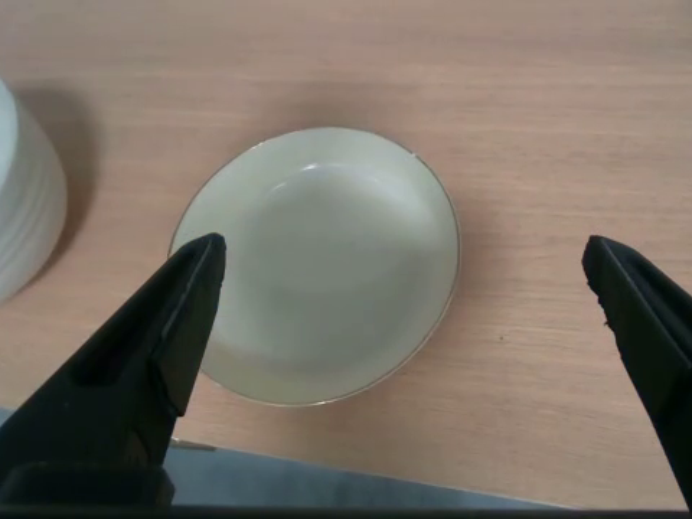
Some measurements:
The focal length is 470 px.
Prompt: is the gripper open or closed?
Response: it's open

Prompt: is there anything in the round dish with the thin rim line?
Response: no, the dish is empty.

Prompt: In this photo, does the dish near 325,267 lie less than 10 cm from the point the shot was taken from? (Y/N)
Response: N

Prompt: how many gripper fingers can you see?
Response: there are two gripper fingers in view.

